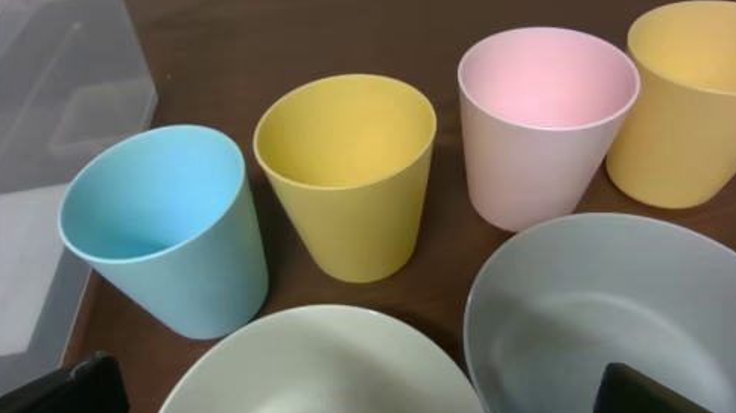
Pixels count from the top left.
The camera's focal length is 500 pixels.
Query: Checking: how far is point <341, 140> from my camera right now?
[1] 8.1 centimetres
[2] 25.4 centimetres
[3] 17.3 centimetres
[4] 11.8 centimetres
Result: [2] 25.4 centimetres
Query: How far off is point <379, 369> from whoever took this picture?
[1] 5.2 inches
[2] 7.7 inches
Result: [2] 7.7 inches
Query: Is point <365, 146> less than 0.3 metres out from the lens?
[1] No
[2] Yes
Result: [2] Yes
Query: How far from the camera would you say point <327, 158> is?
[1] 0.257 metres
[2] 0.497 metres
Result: [1] 0.257 metres
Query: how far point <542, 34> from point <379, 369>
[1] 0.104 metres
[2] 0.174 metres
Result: [2] 0.174 metres
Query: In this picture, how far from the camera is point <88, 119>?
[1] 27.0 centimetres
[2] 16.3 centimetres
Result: [1] 27.0 centimetres
